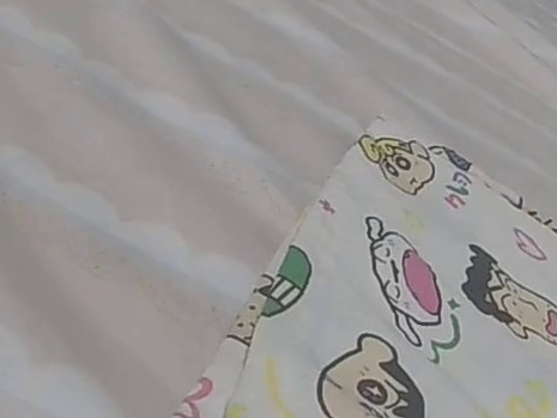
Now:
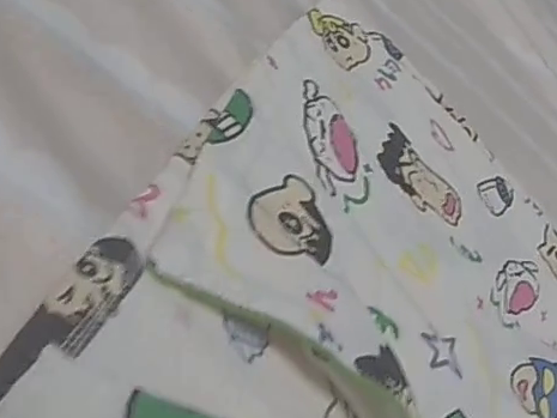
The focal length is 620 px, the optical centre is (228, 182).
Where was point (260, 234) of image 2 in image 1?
[335, 417]
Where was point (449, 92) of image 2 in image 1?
[529, 193]
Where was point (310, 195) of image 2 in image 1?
[391, 353]
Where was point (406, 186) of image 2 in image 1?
[501, 314]
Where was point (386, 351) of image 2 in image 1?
out of view
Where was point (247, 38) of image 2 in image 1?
[295, 184]
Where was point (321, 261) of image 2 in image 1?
out of view
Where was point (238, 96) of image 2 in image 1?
[293, 254]
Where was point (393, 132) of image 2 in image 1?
[475, 254]
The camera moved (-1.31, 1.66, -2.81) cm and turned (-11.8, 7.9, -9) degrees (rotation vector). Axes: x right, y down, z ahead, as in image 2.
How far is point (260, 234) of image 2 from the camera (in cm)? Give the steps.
Match in image 1: (335, 417)
Lens distortion: too large to triangulate
Depth ~ 22.4 cm
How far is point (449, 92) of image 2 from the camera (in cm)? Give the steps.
Match in image 1: (529, 193)
Lens distortion: too large to triangulate
Depth ~ 41.5 cm
